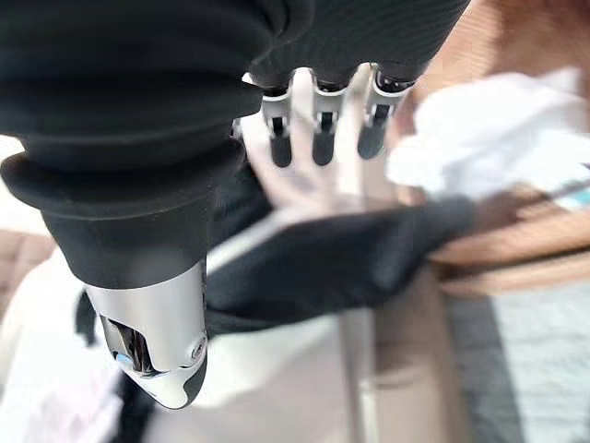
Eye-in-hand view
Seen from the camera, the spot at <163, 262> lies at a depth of 6.7 cm.
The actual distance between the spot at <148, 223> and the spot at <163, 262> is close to 1.1 cm.
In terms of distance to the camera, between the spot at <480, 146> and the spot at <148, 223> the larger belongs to the spot at <480, 146>.
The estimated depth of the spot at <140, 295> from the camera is 6.8 cm.
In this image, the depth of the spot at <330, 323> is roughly 36.4 cm.
